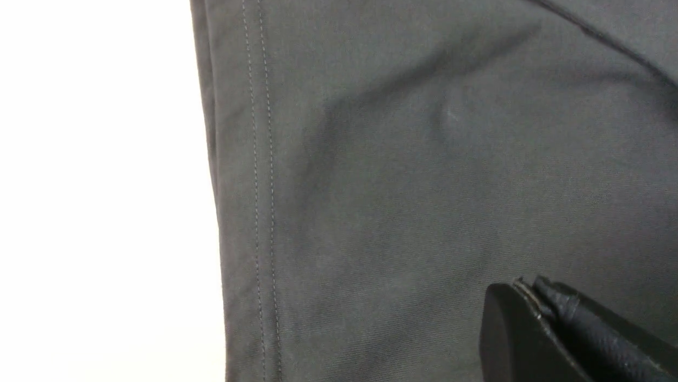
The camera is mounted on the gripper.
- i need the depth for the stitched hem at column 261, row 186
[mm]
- 203 mm
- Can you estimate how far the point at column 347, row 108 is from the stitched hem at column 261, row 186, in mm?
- 49 mm
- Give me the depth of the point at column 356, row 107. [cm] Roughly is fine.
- 21 cm
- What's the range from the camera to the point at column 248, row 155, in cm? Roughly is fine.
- 20 cm
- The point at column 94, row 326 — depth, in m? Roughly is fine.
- 0.20 m
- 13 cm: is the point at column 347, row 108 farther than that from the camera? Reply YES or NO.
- YES
